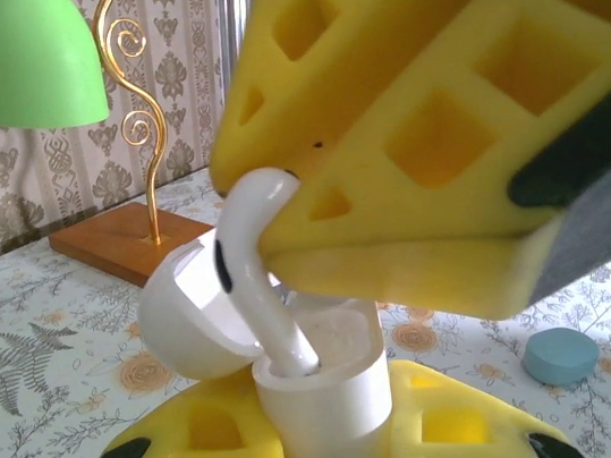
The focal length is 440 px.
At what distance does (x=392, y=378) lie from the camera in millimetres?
78

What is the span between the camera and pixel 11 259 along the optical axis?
1.635ft

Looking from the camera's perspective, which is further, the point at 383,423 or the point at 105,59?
the point at 105,59

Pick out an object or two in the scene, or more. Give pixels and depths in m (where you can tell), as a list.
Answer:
- open lid (186, 316): 0.061 m
- charging case (330, 410): 0.061 m
- small teal disc (562, 355): 0.329 m
- upturned green glass (39, 47)

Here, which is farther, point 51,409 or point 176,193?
point 176,193

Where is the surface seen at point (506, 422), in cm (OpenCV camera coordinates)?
(3.0, 2.9, 6.4)

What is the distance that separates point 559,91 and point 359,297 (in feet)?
0.122

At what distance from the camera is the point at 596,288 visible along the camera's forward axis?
1.484ft

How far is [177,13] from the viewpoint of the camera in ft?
2.227

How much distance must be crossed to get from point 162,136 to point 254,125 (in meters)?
0.443

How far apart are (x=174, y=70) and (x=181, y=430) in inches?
28.24

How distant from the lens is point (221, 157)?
6.7cm

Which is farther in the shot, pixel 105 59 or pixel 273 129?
pixel 105 59

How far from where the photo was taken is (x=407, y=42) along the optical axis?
6.0 cm

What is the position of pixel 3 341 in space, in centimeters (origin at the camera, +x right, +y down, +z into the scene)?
(-24.8, 9.3, 37.6)

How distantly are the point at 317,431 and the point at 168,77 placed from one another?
71.4cm

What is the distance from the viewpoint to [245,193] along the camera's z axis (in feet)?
0.202

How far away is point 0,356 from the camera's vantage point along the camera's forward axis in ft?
1.183
